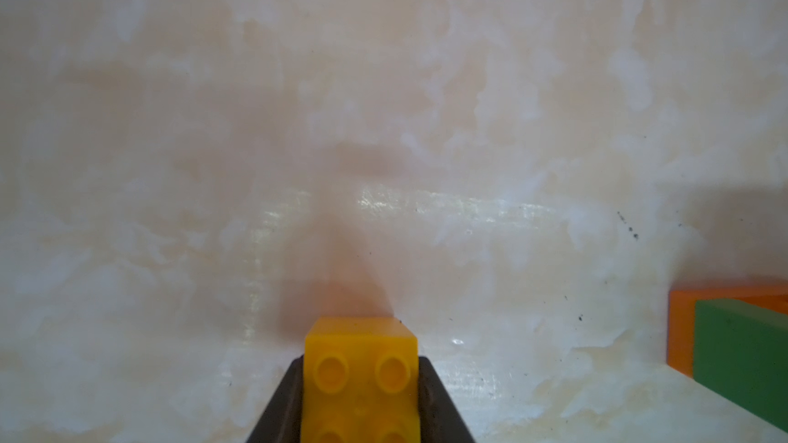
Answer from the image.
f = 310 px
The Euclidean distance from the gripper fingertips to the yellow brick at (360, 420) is 0.02 metres.
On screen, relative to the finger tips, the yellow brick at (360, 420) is lower.
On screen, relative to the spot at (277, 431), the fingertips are higher.
